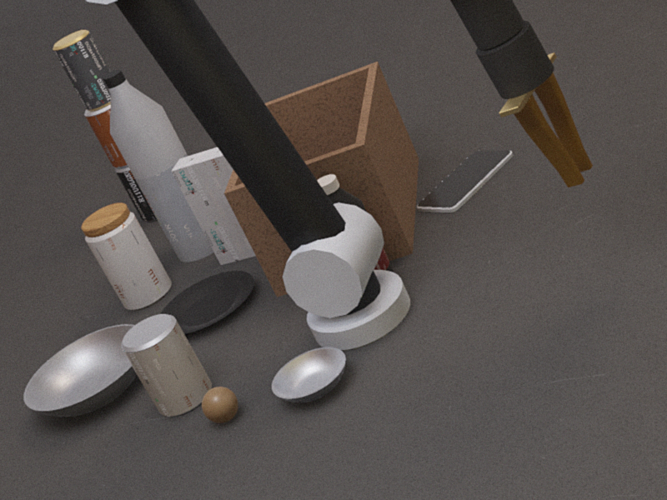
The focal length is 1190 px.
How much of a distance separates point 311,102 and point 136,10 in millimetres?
543

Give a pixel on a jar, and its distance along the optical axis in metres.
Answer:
[126, 257], 1.733 metres

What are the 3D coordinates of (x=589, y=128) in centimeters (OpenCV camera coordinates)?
(36.3, -17.2, 168.4)

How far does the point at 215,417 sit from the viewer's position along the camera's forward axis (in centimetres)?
138.6

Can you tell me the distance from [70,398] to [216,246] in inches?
12.72

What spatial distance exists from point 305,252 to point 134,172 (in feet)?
1.684

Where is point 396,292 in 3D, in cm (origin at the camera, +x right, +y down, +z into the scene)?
(7.6, 5.2, 143.4)

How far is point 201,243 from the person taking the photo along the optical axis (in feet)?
6.039

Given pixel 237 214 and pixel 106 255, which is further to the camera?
pixel 106 255

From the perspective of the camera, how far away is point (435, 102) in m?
2.010

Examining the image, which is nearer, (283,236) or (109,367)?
(283,236)

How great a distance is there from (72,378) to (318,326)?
408 mm

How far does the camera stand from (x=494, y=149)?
69.04 inches

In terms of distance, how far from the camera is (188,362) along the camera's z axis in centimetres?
144.6

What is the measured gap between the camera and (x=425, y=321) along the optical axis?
1418 millimetres

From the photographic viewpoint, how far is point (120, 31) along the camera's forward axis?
3.550 m

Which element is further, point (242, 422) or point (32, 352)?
point (32, 352)

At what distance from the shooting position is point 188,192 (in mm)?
1740
